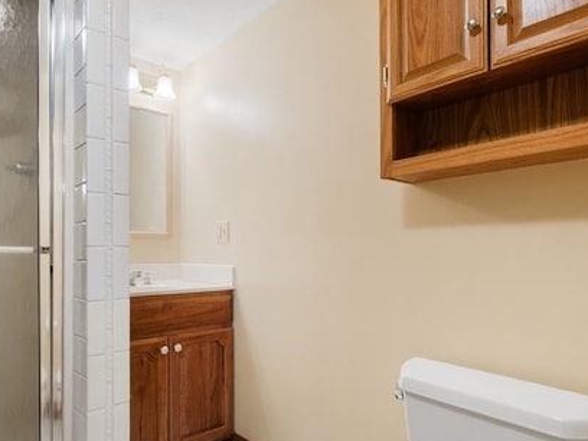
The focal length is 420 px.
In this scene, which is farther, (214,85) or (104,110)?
(214,85)

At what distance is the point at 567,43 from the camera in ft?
3.51

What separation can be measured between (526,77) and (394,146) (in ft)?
1.21

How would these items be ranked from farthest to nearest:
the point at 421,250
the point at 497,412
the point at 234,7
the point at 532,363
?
the point at 234,7 → the point at 421,250 → the point at 532,363 → the point at 497,412

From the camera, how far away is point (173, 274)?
2.52 meters

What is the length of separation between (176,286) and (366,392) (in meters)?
1.08

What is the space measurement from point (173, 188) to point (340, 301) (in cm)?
136

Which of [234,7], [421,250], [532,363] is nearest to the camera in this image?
[532,363]

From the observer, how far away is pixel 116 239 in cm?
133

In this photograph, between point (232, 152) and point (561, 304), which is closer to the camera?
point (561, 304)

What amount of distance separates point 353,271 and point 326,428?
67cm

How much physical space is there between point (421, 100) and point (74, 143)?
1130 millimetres

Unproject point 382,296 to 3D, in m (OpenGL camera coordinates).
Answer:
(0.31, -0.28, -1.60)

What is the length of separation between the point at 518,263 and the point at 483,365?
320 millimetres

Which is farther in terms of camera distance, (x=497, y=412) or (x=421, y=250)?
(x=421, y=250)

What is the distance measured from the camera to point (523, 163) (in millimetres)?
1251

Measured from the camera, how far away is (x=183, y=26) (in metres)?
2.19

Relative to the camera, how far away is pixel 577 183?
3.97ft

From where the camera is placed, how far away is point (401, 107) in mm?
1441

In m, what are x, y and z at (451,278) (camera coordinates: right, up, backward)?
(0.49, -0.19, -1.43)

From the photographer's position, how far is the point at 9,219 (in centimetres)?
127

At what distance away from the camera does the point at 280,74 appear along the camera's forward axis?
2.04 metres

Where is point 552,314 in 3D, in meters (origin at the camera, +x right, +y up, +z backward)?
(0.68, -0.26, -1.23)
